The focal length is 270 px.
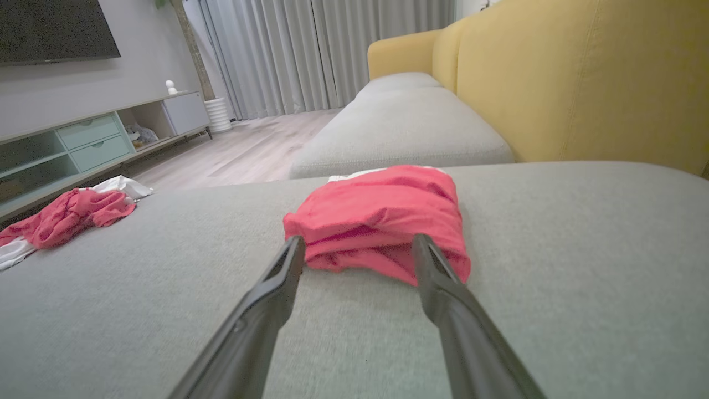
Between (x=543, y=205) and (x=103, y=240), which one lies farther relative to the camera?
(x=103, y=240)

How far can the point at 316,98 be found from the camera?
142.65 inches

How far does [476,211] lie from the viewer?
29.4 cm

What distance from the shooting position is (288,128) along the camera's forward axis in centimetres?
286.3

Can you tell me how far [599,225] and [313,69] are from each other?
3820 millimetres

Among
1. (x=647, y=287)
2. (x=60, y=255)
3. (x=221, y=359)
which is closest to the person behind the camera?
(x=221, y=359)

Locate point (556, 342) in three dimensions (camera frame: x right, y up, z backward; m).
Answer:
(0.127, -0.076, -0.168)

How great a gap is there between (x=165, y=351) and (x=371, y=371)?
0.159 meters

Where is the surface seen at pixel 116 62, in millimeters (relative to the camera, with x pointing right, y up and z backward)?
(-2075, 1390, -2267)

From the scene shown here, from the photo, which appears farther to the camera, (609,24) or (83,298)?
(609,24)

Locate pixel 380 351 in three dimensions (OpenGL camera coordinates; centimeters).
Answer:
(1.7, -8.6, -18.0)

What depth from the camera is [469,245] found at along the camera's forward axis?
0.249m

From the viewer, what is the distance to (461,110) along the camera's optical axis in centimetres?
87.9

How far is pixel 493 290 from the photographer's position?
20.5 cm

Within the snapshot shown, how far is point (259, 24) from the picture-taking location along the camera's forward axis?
128.85 inches

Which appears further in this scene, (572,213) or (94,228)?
(94,228)

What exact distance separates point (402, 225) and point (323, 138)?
64.4cm

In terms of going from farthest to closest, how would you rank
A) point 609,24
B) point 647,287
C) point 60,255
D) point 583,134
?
point 583,134
point 609,24
point 60,255
point 647,287

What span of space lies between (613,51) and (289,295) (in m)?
0.625

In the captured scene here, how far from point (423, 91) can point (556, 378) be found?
1351mm

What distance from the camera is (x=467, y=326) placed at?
0.070 meters

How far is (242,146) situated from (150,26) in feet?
5.310

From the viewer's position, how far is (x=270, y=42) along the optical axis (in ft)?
11.011
